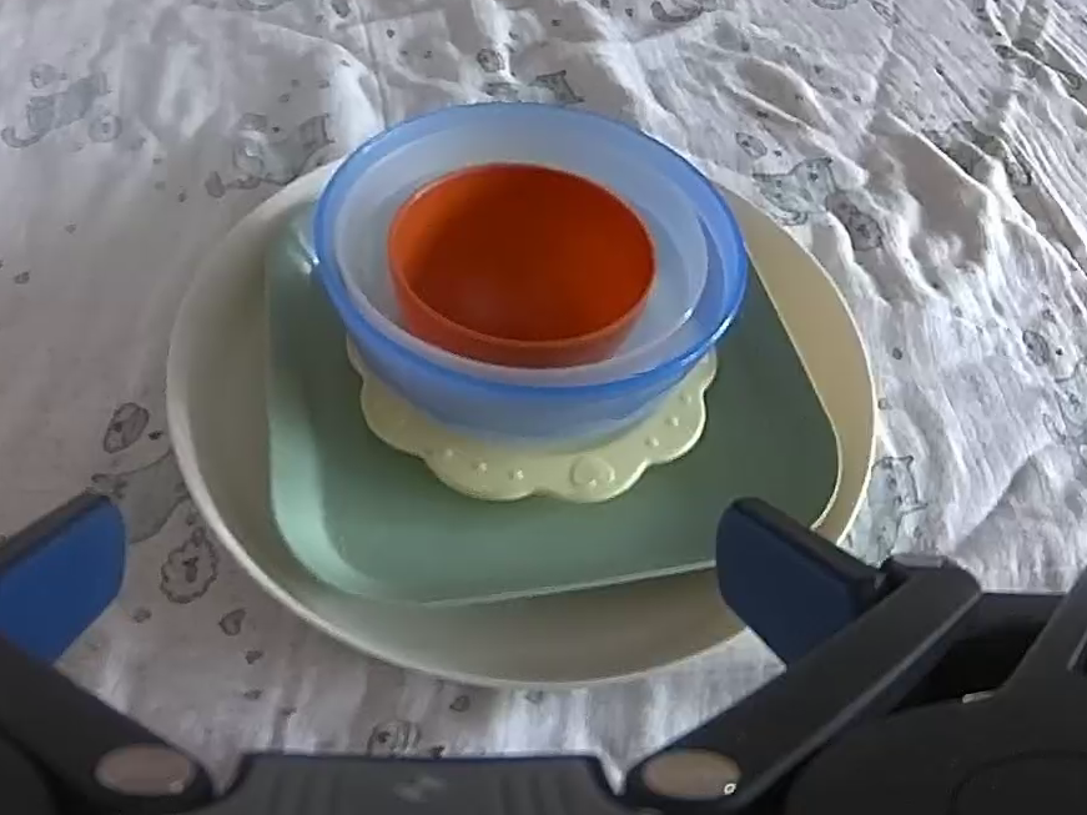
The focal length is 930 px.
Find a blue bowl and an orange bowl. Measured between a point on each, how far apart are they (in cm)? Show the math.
Blue bowl: pixel (521, 383), depth ≈ 19.5 cm
Orange bowl: pixel (521, 277), depth ≈ 24.2 cm
Difference in the image plane ≈ 2.3 cm
Depth difference = 24.2 − 19.5 = 4.7 cm
Total distance = √(difference in the image plane² + depth difference²) = √(2.3² + 4.7²) = 5.2 cm
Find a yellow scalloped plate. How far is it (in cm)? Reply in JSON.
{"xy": [533, 471], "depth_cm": 21.8}
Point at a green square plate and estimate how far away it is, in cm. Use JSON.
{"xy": [508, 539], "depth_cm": 21.4}
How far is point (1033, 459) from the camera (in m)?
0.233
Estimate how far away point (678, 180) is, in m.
0.243
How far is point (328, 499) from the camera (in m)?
0.223
